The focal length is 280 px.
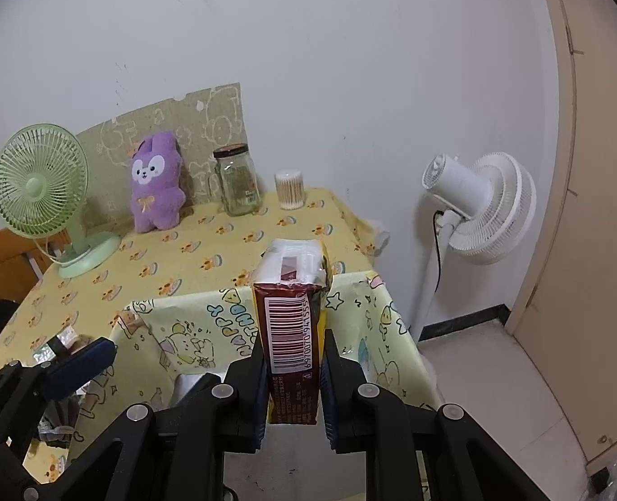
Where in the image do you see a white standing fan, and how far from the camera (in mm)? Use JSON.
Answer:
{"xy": [475, 210], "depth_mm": 558}

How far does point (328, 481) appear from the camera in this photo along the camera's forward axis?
0.145 m

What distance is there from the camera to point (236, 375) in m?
0.085

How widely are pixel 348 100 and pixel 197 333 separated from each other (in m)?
0.609

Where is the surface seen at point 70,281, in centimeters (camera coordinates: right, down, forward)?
(-48.9, 5.6, 41.3)

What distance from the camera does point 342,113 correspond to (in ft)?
1.996

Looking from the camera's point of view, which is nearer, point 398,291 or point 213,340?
point 213,340

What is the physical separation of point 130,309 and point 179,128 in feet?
1.761

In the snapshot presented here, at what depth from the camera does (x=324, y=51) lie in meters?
0.524

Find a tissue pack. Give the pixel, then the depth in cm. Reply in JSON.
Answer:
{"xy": [291, 314], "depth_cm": 8.5}

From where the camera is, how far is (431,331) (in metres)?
1.107

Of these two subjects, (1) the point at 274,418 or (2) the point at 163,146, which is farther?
(2) the point at 163,146

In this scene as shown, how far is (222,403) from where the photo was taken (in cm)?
6.8

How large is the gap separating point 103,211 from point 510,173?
3.398 feet

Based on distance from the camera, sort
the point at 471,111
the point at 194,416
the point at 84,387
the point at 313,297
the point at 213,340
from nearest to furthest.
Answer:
1. the point at 194,416
2. the point at 313,297
3. the point at 84,387
4. the point at 213,340
5. the point at 471,111

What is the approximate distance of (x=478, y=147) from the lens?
0.686 m

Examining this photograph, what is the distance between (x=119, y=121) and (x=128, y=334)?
2.016ft

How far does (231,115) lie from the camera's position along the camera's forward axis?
57.3 centimetres

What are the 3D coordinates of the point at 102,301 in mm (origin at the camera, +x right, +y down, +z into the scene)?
(-331, 78, 352)
